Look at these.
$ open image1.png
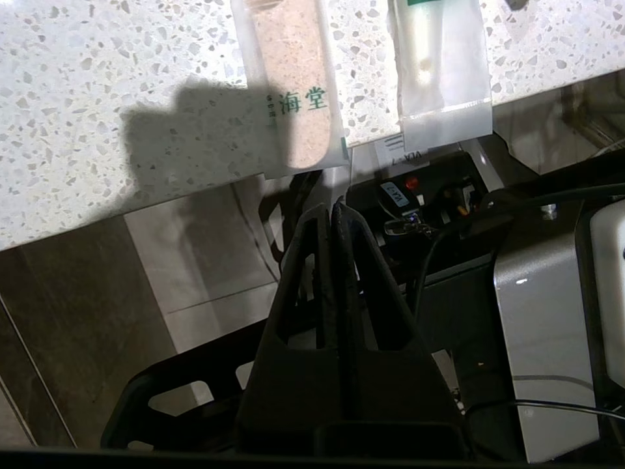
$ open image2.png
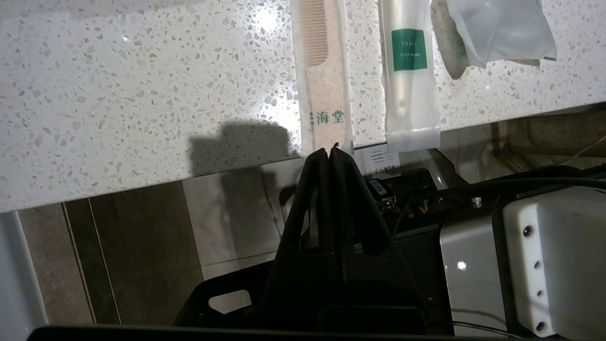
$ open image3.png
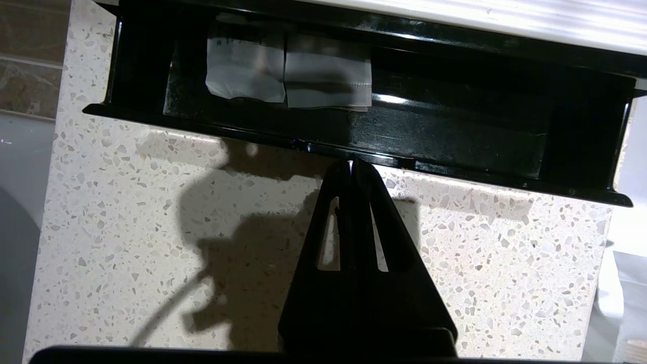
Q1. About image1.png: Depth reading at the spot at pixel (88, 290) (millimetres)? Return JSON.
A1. {"result_mm": 748}

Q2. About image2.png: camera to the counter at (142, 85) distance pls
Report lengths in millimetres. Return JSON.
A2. {"result_mm": 212}

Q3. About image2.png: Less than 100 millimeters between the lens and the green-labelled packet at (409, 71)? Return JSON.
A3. {"result": false}

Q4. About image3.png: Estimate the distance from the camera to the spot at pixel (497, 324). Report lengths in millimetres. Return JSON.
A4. {"result_mm": 183}

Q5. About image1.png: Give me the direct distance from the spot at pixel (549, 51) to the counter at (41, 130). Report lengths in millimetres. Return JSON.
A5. {"result_mm": 225}

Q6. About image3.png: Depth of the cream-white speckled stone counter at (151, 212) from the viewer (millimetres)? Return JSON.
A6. {"result_mm": 187}

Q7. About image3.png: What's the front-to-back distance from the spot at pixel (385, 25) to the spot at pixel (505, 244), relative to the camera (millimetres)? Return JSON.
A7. {"result_mm": 72}

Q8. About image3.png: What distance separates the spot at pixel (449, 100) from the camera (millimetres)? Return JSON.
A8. {"result_mm": 165}

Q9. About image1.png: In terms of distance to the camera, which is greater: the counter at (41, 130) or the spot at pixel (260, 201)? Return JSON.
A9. {"result": "spot at pixel (260, 201)"}

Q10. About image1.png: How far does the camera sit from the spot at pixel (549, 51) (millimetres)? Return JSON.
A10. {"result_mm": 199}

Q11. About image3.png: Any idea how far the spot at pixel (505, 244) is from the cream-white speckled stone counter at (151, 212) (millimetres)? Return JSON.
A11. {"result_mm": 199}

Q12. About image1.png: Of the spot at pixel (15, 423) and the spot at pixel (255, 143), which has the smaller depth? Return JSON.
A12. {"result": "spot at pixel (255, 143)"}

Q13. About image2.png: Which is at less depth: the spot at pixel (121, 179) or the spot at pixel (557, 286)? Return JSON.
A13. {"result": "spot at pixel (121, 179)"}

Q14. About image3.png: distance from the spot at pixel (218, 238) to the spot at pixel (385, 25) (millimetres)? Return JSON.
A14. {"result_mm": 138}

